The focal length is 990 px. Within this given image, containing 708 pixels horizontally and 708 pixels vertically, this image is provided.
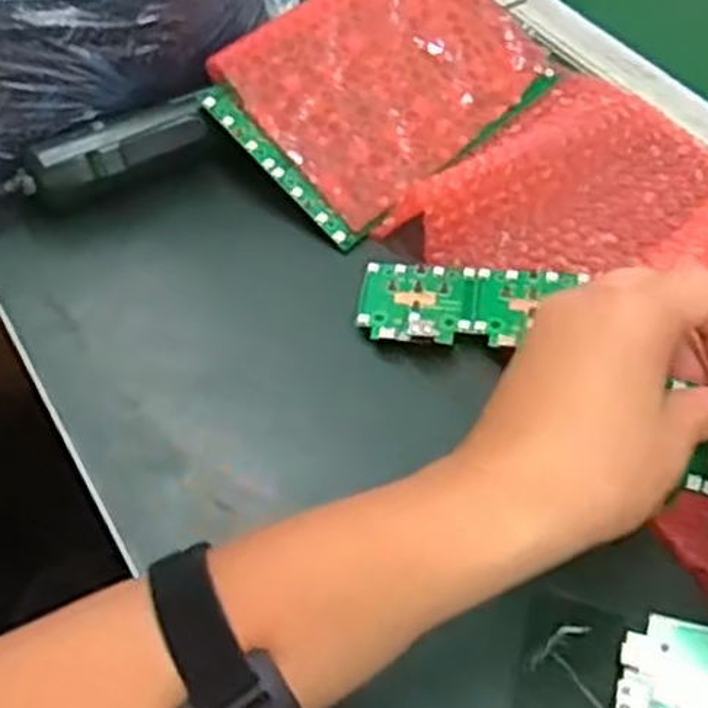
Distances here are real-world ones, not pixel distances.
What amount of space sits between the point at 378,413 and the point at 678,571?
5.89 inches

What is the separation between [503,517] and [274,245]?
25.6 centimetres

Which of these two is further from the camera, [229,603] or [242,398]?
[242,398]

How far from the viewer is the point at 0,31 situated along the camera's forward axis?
0.526 metres

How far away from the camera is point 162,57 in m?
0.552

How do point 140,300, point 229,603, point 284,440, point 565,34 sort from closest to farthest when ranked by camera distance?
point 229,603
point 284,440
point 140,300
point 565,34

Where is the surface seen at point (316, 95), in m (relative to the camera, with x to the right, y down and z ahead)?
(-0.022, -0.153, 0.571)

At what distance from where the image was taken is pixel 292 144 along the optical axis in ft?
1.822

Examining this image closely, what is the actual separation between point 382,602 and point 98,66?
1.176 ft

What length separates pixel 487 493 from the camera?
333mm

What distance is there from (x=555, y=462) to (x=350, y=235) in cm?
24.9

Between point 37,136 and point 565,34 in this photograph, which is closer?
point 37,136

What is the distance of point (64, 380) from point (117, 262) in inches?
2.99

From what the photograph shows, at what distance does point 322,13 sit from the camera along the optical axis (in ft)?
1.926

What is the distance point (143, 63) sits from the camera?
55.4cm

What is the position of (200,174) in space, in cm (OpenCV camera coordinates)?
(-8.8, -10.2, 55.3)

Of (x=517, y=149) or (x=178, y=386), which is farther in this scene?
(x=517, y=149)

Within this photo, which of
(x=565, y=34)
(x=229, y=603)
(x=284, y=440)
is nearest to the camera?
(x=229, y=603)

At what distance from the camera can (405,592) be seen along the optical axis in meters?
0.327

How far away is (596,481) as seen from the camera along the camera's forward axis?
331 millimetres

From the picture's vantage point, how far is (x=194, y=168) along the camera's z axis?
0.554 meters

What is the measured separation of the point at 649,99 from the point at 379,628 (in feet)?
1.349

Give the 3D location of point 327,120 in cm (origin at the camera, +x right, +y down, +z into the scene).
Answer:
(-1.6, -13.7, 56.7)
